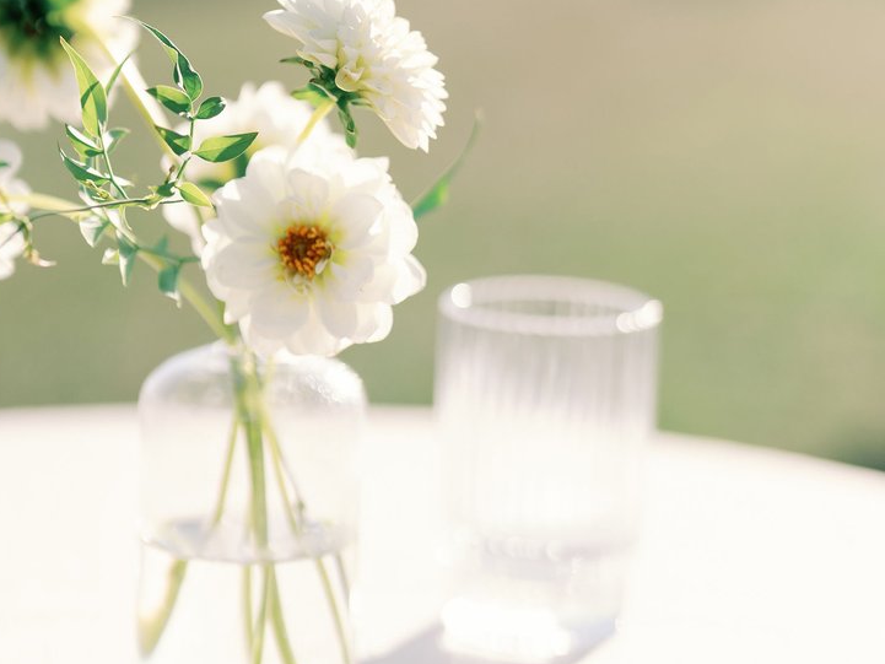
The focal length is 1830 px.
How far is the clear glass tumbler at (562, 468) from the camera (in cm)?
87.7
